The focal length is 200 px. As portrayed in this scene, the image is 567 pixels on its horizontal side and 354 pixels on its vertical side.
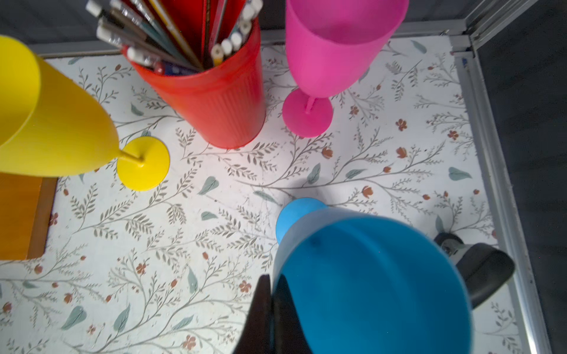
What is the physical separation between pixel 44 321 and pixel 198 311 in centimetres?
19.6

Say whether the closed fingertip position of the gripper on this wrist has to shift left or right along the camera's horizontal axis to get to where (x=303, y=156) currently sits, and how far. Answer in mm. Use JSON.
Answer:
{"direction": "right", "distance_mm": 44}

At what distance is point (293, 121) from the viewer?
29.2cm

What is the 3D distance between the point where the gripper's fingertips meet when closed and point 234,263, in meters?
0.186

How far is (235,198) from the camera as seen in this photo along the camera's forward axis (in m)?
0.277

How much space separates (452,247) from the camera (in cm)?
25.1

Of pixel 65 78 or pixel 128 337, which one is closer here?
pixel 65 78

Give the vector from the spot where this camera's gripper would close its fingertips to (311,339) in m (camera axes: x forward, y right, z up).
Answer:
(0.018, 0.023, -0.038)

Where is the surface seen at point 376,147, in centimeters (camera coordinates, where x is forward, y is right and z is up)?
(28.7, 15.0, 3.3)

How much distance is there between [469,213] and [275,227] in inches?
10.39

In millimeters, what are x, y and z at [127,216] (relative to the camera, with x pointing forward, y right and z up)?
(274, -200, -57)

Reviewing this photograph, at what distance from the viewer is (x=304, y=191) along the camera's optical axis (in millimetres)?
277

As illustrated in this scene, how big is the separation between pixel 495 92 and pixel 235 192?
45.3 cm

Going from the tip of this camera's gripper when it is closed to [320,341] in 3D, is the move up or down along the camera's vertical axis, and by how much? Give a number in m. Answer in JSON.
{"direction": "down", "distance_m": 0.039}

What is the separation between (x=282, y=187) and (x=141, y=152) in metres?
0.207

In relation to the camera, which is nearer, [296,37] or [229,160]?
[296,37]

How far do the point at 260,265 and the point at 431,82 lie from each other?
1.171 ft

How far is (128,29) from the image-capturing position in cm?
14.9

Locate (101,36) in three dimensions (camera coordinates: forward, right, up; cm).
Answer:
(13.0, -11.3, 8.4)

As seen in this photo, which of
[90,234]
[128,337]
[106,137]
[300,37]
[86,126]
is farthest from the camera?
[90,234]

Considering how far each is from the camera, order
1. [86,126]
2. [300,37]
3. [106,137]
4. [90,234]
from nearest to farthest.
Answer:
1. [300,37]
2. [86,126]
3. [106,137]
4. [90,234]

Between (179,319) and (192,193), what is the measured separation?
0.150 m

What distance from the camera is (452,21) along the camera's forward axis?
340 millimetres

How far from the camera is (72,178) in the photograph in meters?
0.283

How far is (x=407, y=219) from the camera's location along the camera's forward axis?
0.269 m

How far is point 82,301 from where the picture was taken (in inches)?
10.06

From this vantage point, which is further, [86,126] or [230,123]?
[230,123]
